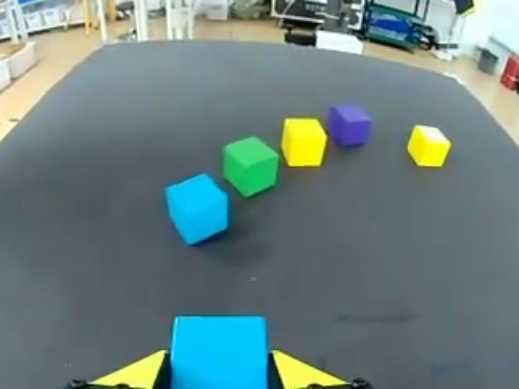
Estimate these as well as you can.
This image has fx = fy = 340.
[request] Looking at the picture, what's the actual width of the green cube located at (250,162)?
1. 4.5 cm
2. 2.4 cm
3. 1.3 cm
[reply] 1
